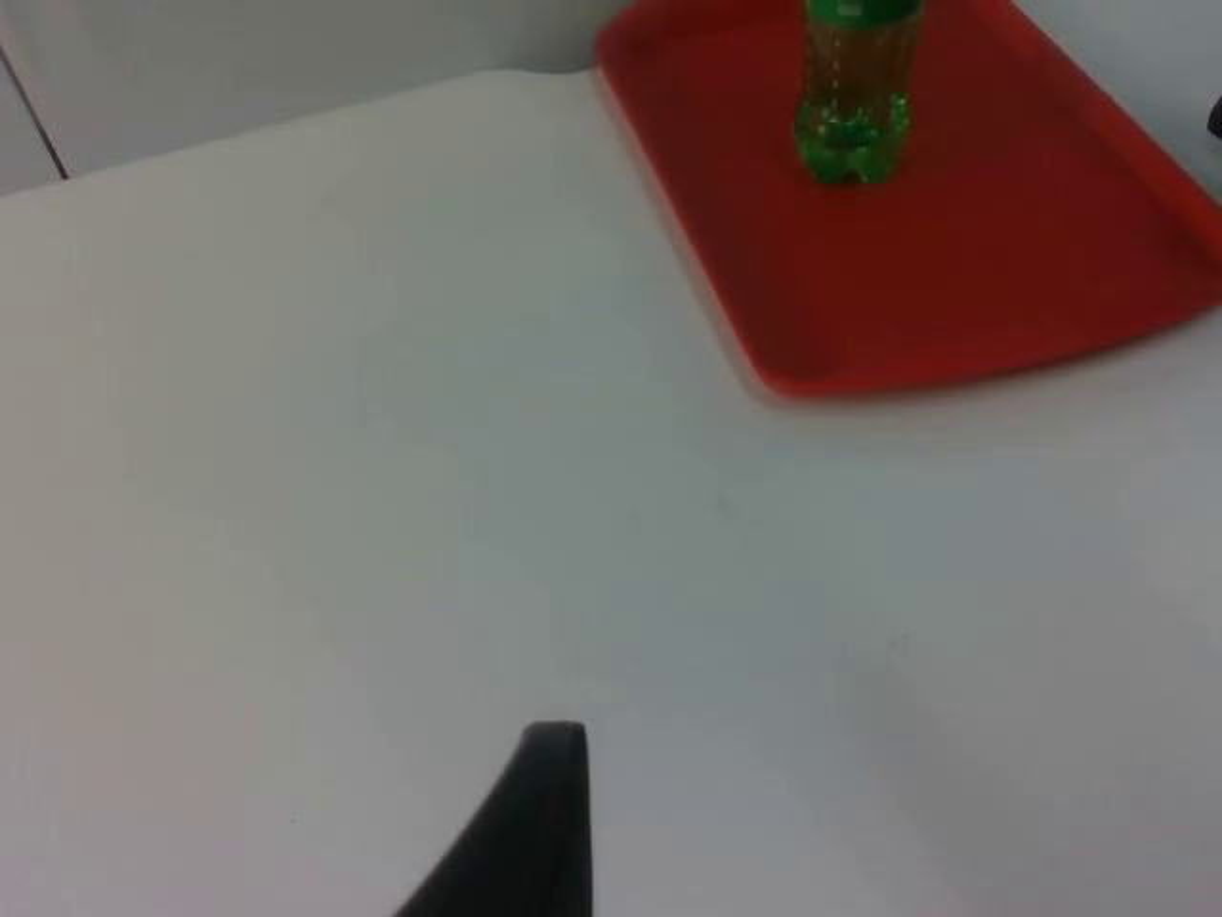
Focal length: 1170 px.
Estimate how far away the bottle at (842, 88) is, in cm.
60.8
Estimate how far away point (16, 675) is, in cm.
47.6
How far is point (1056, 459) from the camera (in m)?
0.515
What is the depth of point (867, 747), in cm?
43.1
